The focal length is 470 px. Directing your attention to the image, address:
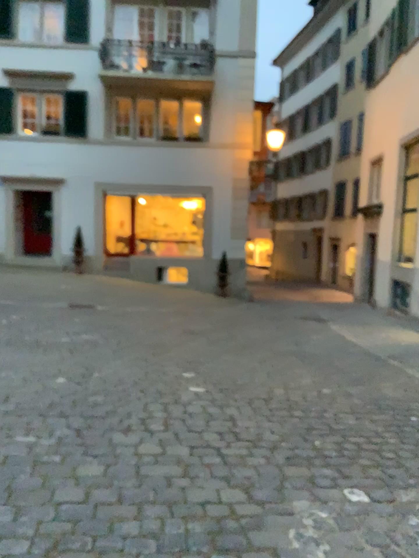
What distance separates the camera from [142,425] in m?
3.31

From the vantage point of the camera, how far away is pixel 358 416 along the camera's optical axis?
155 inches

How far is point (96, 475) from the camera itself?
2.53m

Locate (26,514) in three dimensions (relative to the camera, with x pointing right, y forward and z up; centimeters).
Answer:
(-84, 215, -111)

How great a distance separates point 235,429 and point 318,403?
115 cm

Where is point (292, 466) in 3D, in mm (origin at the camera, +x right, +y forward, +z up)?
(511, 2859, -1182)

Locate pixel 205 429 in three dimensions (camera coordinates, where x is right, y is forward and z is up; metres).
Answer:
(-0.02, 3.34, -1.12)

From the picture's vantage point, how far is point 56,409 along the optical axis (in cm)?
344

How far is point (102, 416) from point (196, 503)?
128 centimetres

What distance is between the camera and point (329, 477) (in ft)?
9.08

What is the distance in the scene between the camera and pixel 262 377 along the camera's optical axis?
4.88m

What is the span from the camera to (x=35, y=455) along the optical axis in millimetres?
2697

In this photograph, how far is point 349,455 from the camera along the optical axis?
3117 millimetres

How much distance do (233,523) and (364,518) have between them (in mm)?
699

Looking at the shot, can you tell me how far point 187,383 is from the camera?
443 cm
